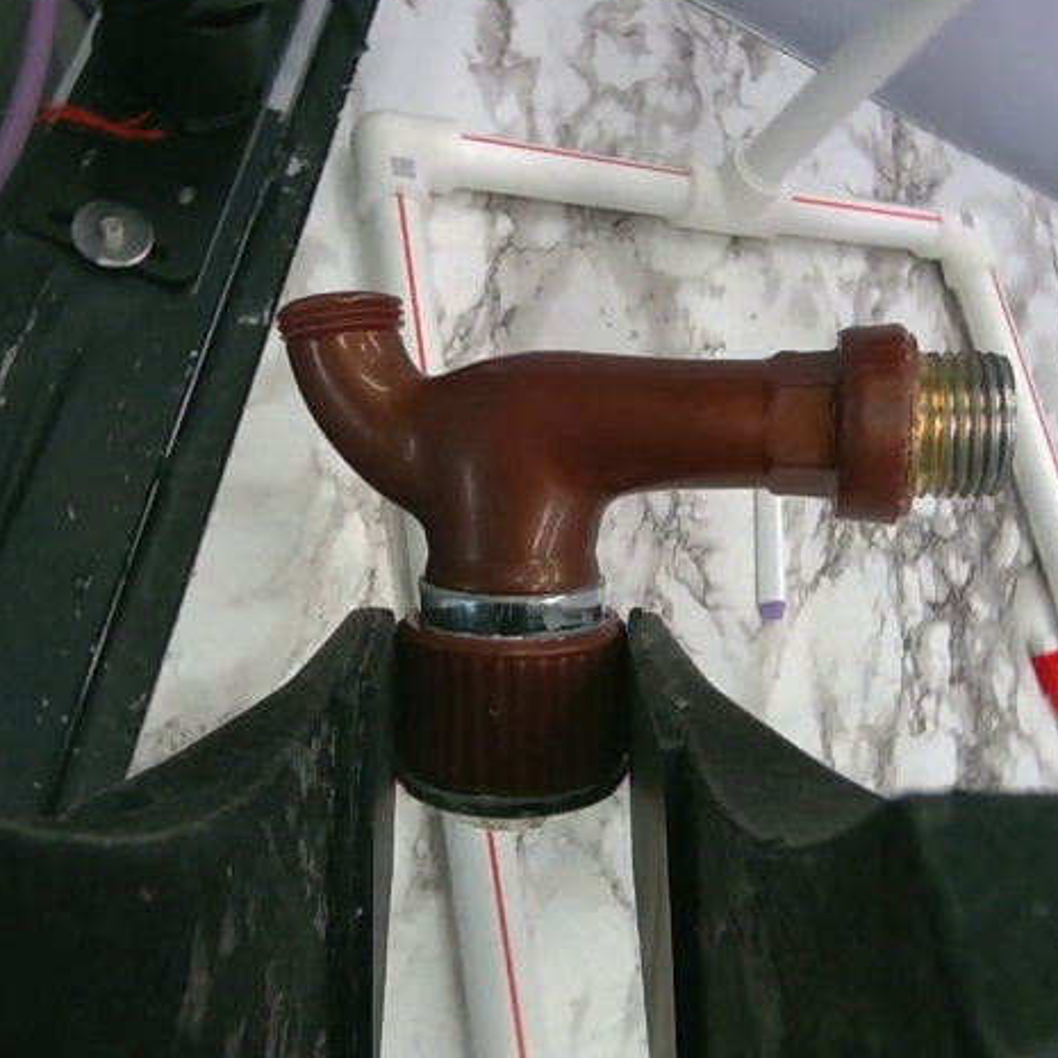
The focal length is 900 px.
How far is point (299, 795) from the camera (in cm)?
7.8
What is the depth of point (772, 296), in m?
0.51
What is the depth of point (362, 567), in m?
0.36
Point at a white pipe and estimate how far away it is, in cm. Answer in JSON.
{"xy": [879, 46], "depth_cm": 37.8}
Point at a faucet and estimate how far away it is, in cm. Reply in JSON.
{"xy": [506, 453], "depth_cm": 12.6}
